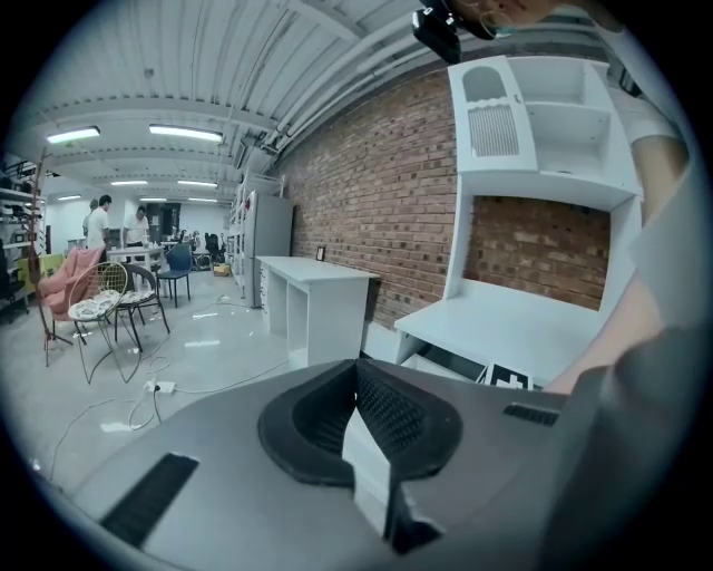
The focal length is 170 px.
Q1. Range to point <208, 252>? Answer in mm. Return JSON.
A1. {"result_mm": 3831}

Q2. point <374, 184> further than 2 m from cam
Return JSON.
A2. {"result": false}

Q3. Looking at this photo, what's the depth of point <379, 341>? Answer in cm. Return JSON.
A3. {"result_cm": 129}

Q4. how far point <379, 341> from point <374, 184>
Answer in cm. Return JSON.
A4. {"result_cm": 126}

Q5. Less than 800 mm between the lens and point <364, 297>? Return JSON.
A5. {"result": false}

